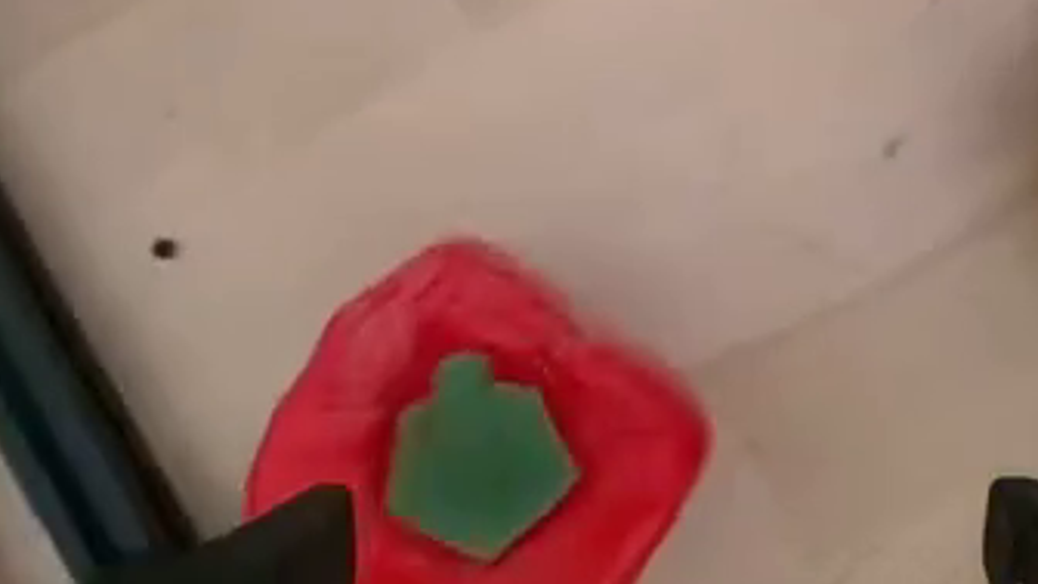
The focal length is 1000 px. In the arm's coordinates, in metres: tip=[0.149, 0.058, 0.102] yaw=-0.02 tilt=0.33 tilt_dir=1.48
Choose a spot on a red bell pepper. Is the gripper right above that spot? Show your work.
Red bell pepper: at (477, 502)
Where the gripper would land: (638, 463)
Gap right in the picture ≈ -0.024 m
Gap up in the picture ≈ -0.005 m
Picture right, in the arm's axes = (cos(yaw), sin(yaw)) = (cos(-0.02), sin(-0.02)) = (1.000, -0.020)
Picture up, in the arm's axes = (-sin(yaw), cos(yaw)) = (0.020, 1.000)
Move = gap right × picture right + gap up × picture up = -0.024 × (1.000, -0.020) + (-0.005) × (0.020, 1.000) = (-0.024, -0.005) m
Goal = tip + move = (0.149, 0.058) + (-0.024, -0.005) = (0.125, 0.053) m
Length of the move = √((-0.024)² + (-0.005)²) = 0.025 m
Lined up (within 0.02 m)? 0.025 ≥ 0.02, so no
